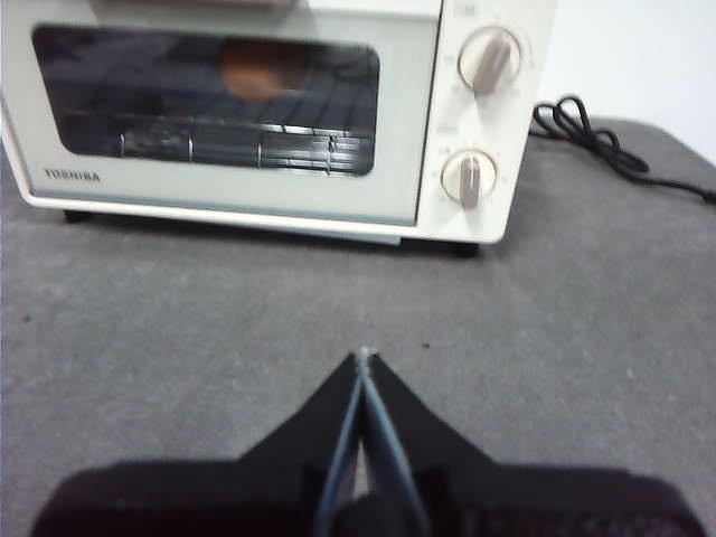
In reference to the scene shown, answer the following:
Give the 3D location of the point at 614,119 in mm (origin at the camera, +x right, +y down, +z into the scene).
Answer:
(372, -222, 761)

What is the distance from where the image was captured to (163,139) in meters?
0.35

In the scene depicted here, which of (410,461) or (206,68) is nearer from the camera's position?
(410,461)

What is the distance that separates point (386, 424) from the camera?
0.09 metres

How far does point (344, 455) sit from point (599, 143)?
1.991 ft

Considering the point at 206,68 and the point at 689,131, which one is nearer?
the point at 206,68

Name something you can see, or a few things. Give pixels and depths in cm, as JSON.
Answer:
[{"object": "oven", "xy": [270, 112], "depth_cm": 33.9}, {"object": "potato", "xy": [260, 69], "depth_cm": 32.3}]

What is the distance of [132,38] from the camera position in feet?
1.04

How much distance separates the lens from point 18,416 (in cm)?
25.5

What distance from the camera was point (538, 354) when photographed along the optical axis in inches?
12.61

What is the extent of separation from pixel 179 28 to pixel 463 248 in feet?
0.82

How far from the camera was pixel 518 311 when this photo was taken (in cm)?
35.5

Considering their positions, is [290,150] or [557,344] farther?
[290,150]

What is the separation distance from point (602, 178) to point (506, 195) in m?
0.28

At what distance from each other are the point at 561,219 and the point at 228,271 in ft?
1.01

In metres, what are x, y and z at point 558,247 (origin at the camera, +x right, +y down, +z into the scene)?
(0.164, -0.016, 0.433)

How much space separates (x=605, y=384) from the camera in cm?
30.2

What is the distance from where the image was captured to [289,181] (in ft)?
1.20
